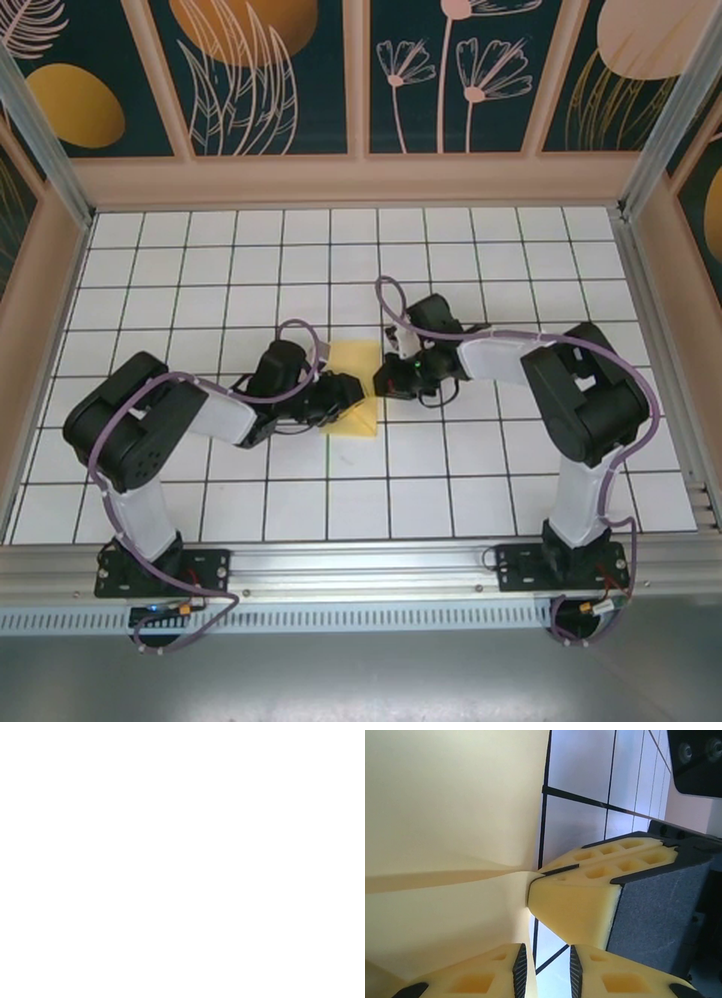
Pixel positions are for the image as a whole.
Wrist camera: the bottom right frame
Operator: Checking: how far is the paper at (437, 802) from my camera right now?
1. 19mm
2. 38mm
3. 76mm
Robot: 3. 76mm
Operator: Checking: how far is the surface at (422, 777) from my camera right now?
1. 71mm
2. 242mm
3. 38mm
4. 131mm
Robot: 1. 71mm
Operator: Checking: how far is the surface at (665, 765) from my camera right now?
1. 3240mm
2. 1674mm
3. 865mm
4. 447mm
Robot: 4. 447mm
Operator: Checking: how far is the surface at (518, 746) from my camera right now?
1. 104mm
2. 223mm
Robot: 1. 104mm
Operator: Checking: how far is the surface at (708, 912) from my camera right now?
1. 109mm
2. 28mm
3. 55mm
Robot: 1. 109mm
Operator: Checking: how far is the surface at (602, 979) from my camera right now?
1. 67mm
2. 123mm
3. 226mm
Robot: 1. 67mm
